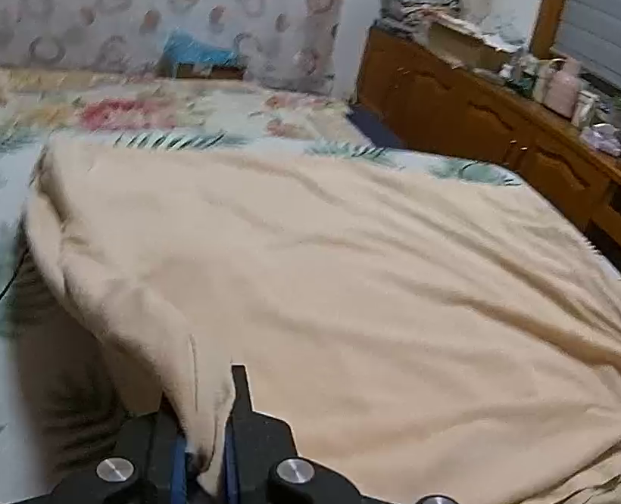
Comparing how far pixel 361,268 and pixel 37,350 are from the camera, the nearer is pixel 37,350.
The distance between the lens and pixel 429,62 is 1910 mm.
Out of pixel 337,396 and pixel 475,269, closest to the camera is pixel 337,396.
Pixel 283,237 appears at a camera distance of 318 mm.
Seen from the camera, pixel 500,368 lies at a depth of 277 mm.
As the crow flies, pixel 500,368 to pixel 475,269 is 109 mm.
